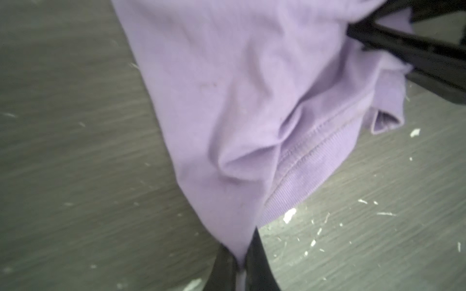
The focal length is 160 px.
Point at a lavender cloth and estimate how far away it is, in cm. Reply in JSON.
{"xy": [266, 89], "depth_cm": 9.3}
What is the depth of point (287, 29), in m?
0.093
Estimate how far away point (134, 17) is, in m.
0.089
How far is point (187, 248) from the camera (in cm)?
9.8
